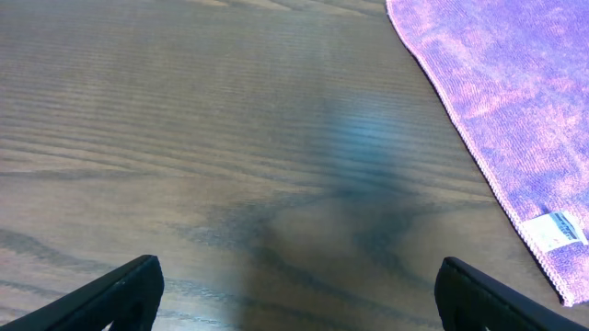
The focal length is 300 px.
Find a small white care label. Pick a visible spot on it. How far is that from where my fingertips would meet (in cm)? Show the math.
Where the fingertips would meet: pixel (293, 271), depth ≈ 9.5 cm
Small white care label: pixel (553, 229), depth ≈ 20.0 cm
Ahead = object depth − fingertip depth = 20.0 − 9.5 = 10.5 cm
Right of the fingertips ≈ 17.5 cm
Down from the fingertips ≈ 0.9 cm
Distance = √(ahead² + right² + down²) = √(10.5² + 17.5² + 0.9²) = 20.4 cm
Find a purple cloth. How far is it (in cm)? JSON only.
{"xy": [500, 50], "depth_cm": 27.2}
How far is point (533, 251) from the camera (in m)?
0.19
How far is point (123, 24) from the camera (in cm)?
27.5
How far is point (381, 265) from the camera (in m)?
0.19
